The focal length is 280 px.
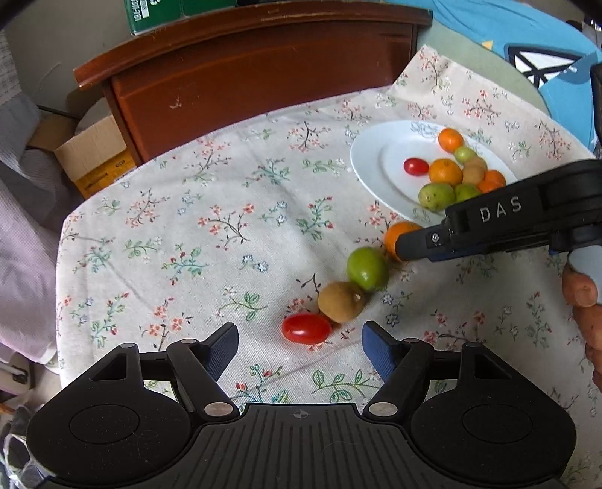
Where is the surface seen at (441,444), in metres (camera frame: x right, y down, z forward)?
(0.030, 0.039, 0.045)

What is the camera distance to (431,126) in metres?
0.314

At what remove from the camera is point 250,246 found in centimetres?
22.9

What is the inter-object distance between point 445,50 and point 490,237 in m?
0.407

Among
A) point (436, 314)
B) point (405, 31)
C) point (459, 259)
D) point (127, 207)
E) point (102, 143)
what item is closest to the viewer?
point (436, 314)

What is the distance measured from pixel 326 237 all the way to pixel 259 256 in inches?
2.25

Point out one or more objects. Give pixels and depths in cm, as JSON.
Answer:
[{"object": "smooth green jujube", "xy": [366, 267], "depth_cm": 18.5}, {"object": "glossy red cherry tomato", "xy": [306, 329], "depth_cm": 17.1}, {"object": "reddish wooden cabinet", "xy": [244, 94], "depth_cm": 30.3}]

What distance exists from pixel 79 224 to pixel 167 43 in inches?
8.98

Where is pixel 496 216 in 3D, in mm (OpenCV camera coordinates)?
(80, -18, 95)

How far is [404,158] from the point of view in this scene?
0.932 ft

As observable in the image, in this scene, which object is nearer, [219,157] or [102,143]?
[219,157]

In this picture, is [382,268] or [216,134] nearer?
[382,268]

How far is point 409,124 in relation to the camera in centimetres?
31.5

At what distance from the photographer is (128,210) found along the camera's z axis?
270 mm

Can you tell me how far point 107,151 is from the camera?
0.352 meters

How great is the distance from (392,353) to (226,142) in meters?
0.307

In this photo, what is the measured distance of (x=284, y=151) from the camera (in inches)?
11.98

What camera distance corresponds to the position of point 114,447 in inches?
1.56
